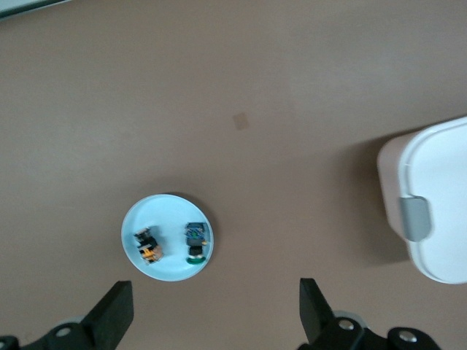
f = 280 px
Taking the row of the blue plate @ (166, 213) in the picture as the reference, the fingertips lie below it.
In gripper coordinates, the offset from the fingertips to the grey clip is 25.8 cm to the right, 0.2 cm up and 22.8 cm forward.
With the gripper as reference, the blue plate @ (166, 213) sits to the left.
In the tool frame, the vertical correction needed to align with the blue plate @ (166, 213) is 4.4 cm down.
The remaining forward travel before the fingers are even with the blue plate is 40.4 cm.
